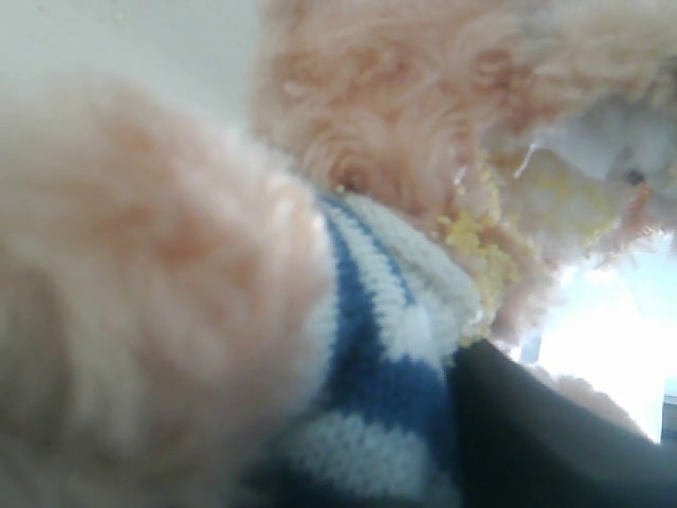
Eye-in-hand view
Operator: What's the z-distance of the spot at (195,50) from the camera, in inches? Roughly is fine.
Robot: ~9 in
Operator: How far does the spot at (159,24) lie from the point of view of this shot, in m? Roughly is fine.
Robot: ~0.22 m
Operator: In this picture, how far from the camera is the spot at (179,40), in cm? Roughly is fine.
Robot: ~23 cm
